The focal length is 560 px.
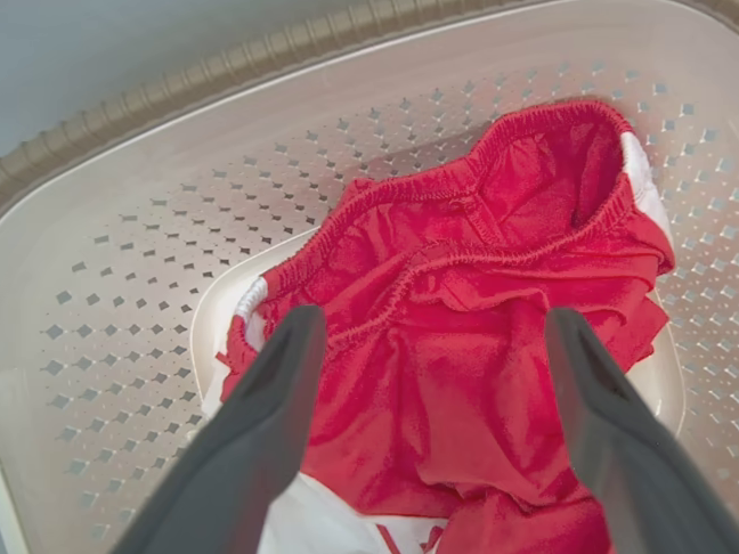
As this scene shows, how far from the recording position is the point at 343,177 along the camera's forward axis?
25.2 centimetres

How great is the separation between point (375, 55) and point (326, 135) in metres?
0.048

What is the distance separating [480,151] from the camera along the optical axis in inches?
8.59

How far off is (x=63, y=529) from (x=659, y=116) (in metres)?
0.263

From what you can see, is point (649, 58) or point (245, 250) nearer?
point (649, 58)

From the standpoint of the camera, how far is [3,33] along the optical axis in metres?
0.159

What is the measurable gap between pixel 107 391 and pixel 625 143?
23.6cm

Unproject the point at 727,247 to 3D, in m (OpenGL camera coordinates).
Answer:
(0.137, 0.010, -0.198)

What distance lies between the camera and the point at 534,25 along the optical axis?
17.5 cm

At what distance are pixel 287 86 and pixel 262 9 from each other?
27 mm

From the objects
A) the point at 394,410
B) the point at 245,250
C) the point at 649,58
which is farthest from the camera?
the point at 245,250

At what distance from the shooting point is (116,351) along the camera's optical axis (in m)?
0.261

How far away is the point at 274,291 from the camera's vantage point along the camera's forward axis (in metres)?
0.229

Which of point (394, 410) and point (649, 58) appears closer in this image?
point (649, 58)

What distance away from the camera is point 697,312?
228mm

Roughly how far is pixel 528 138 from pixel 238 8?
0.384 ft

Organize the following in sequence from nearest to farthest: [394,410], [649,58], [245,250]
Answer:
[649,58]
[394,410]
[245,250]

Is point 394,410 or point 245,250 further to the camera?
point 245,250

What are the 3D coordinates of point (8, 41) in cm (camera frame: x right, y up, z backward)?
(-10.2, 6.7, -16.4)

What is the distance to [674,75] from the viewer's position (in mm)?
175

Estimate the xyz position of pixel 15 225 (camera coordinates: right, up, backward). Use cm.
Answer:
(-11.2, 1.7, -19.1)

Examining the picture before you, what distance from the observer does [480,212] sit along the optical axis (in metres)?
0.221

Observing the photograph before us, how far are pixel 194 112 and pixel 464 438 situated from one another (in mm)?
144
